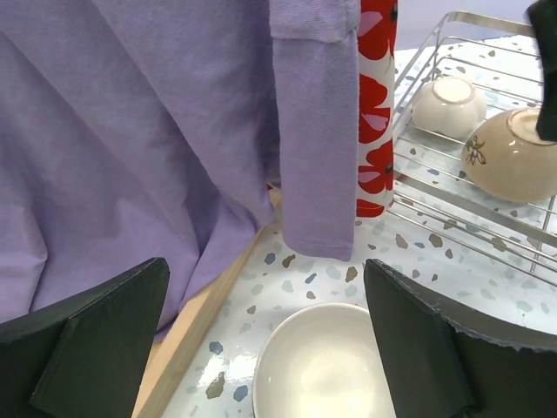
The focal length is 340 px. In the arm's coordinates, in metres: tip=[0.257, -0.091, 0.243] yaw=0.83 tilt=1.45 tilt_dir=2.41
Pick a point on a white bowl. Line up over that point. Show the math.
White bowl: at (449, 108)
Where the gripper would land: (286, 344)
Error right in the picture ≈ 0.214 m
Error up in the picture ≈ 0.295 m
Picture right, in the arm's axes = (cos(yaw), sin(yaw)) = (cos(0.83), sin(0.83)) = (0.675, 0.738)
Picture up, in the arm's axes = (-sin(yaw), cos(yaw)) = (-0.738, 0.675)
Move = error right × picture right + error up × picture up = 0.214 × (0.675, 0.738) + 0.295 × (-0.738, 0.675) = (-0.073, 0.357) m
New position = tip + move = (0.257, -0.091) + (-0.073, 0.357) = (0.184, 0.266) m
Length of the move = √((-0.073)² + 0.357²) = 0.364 m
Lined up already (within 0.02 m)? 0.364 ≥ 0.02, so no
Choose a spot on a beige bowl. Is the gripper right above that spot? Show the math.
Beige bowl: at (507, 160)
Where the gripper would land: (286, 344)
Error right in the picture ≈ 0.243 m
Error up in the picture ≈ 0.188 m
Picture right, in the arm's axes = (cos(yaw), sin(yaw)) = (cos(0.83), sin(0.83)) = (0.675, 0.738)
Picture up, in the arm's axes = (-sin(yaw), cos(yaw)) = (-0.738, 0.675)
Move = error right × picture right + error up × picture up = 0.243 × (0.675, 0.738) + 0.188 × (-0.738, 0.675) = (0.025, 0.306) m
New position = tip + move = (0.257, -0.091) + (0.025, 0.306) = (0.282, 0.215) m
Length of the move = √(0.025² + 0.306²) = 0.307 m
Lined up (within 0.02 m)? 0.307 ≥ 0.02, so no
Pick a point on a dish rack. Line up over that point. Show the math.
Dish rack: at (463, 224)
Where the gripper would land: (286, 344)
Error right in the picture ≈ 0.211 m
Error up in the picture ≈ 0.156 m
Picture right, in the arm's axes = (cos(yaw), sin(yaw)) = (cos(0.83), sin(0.83)) = (0.675, 0.738)
Picture up, in the arm's axes = (-sin(yaw), cos(yaw)) = (-0.738, 0.675)
Move = error right × picture right + error up × picture up = 0.211 × (0.675, 0.738) + 0.156 × (-0.738, 0.675) = (0.027, 0.261) m
New position = tip + move = (0.257, -0.091) + (0.027, 0.261) = (0.284, 0.170) m
Length of the move = √(0.027² + 0.261²) = 0.262 m
Lined up already (within 0.02 m)? 0.262 ≥ 0.02, so no
